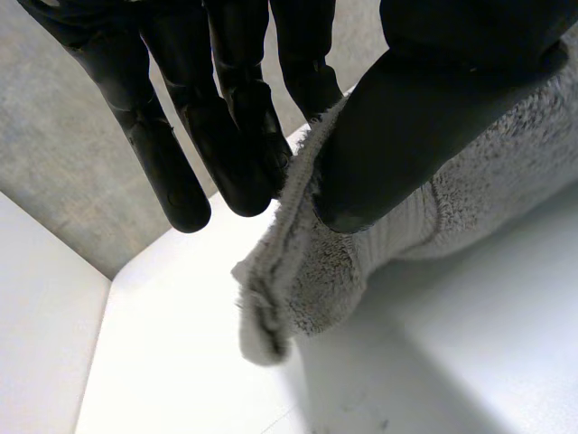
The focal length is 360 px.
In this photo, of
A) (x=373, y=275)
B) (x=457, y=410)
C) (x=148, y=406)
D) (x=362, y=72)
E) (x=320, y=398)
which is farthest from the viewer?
(x=362, y=72)

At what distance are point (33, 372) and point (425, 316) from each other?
45.9cm

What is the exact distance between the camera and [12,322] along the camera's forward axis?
1.481ft

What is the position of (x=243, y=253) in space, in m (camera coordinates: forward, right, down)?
(0.483, -0.063, 0.046)

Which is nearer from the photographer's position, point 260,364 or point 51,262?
point 260,364

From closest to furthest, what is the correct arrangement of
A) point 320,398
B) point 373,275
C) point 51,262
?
point 320,398, point 373,275, point 51,262

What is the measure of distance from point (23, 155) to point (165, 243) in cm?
28.4

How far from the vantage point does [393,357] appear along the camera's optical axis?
0.807ft

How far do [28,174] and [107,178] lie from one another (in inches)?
5.04

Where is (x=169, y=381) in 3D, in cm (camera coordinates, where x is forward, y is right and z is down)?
(37.6, -12.8, 17.2)

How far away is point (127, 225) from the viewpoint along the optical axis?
2.336 feet

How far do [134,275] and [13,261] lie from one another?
18.8 centimetres

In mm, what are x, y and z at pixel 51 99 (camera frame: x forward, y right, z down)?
(596, -405, -204)

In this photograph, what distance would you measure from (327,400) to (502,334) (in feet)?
0.407

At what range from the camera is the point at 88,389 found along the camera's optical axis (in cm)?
46.4

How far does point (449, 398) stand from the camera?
0.678 ft

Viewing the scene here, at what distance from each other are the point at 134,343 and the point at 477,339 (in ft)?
1.409

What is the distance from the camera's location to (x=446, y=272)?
10.72 inches

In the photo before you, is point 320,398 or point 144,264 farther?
point 144,264

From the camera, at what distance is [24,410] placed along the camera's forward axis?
0.387 meters

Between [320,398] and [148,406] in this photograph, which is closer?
[320,398]

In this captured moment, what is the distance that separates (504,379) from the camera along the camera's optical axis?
19.8 cm

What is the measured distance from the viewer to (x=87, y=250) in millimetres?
701
